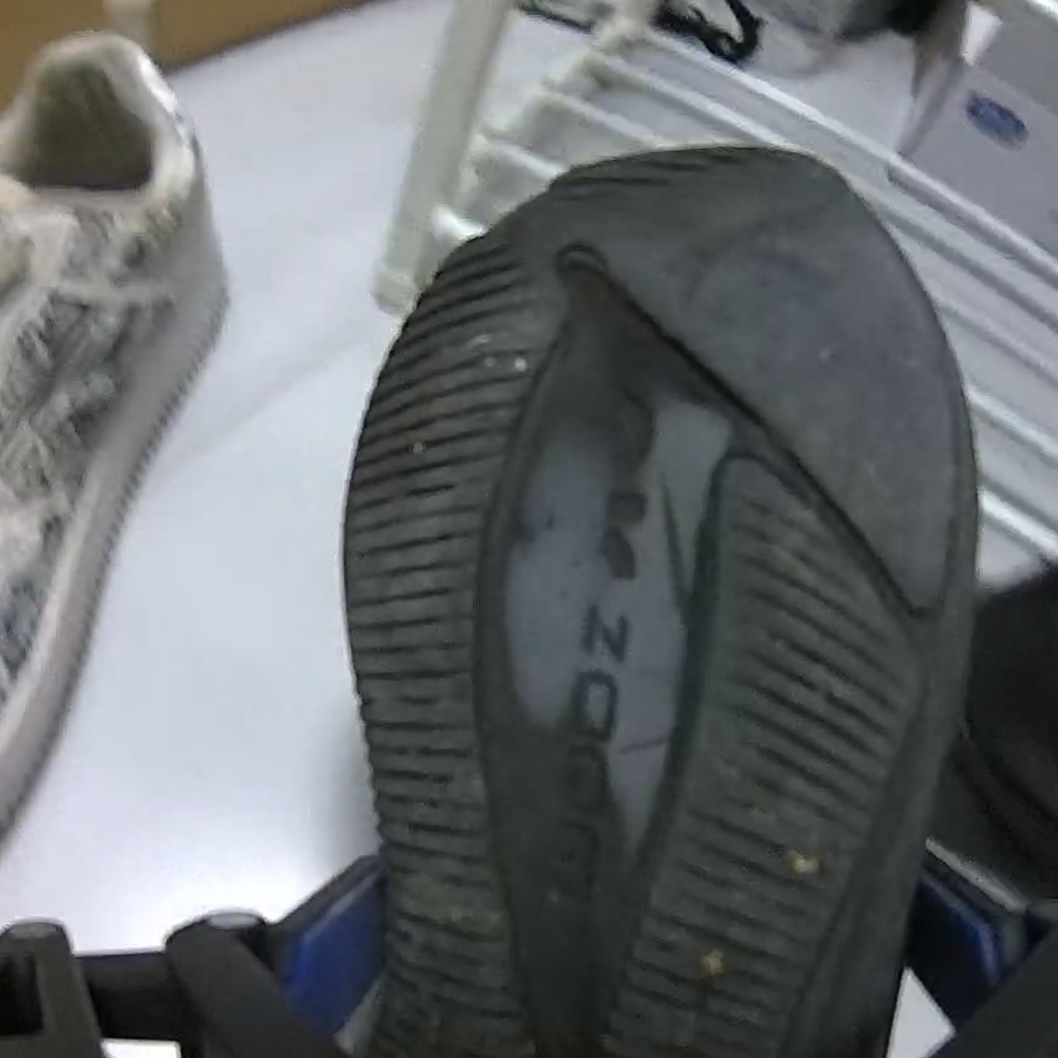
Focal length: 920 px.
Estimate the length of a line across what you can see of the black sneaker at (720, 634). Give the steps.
Real size: about 7.9 cm
Edges: (348, 634), (971, 634)
Size in pixels = 971 - 348 = 623 px
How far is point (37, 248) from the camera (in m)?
0.188
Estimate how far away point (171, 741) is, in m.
0.243
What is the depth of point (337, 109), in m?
0.398
